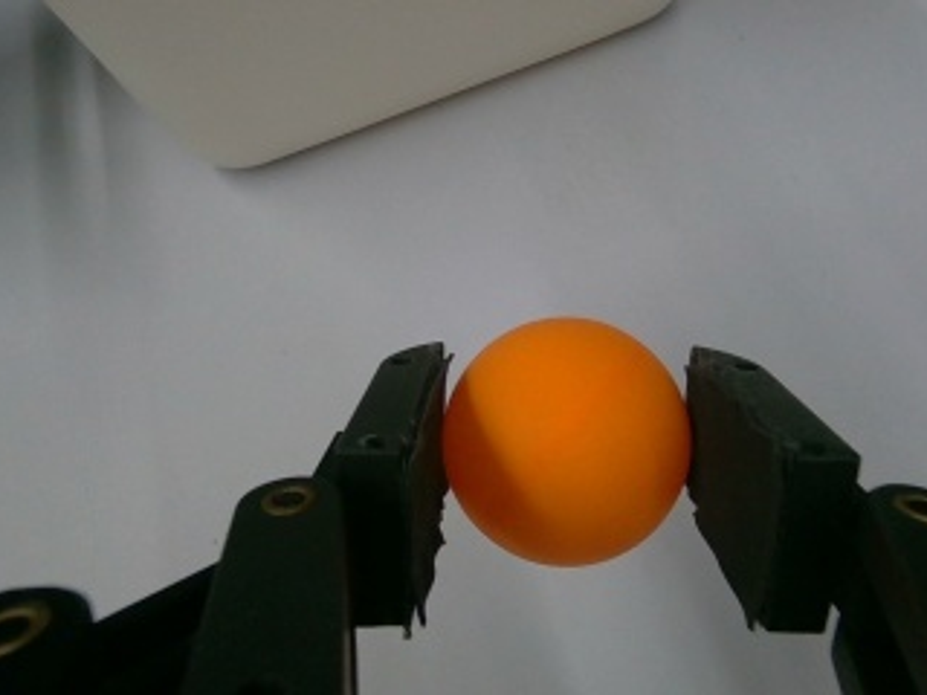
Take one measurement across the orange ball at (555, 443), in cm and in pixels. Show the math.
True size ~ 3.5 cm
Edge pixels: (444, 443), (688, 443)
Apparent size = 688 - 444 = 244 px
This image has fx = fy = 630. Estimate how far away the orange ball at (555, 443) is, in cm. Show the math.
Distance from the camera = focal length * true size / apparent size = 630 * 3.5 / 244 = 9.0 cm
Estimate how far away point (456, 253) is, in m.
0.257
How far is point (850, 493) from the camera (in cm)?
7.0
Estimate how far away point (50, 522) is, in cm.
23.0
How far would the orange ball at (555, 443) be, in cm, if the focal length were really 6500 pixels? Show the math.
Distance from the camera = focal length * true size / apparent size = 6500 * 3.5 / 244 = 93.2 cm
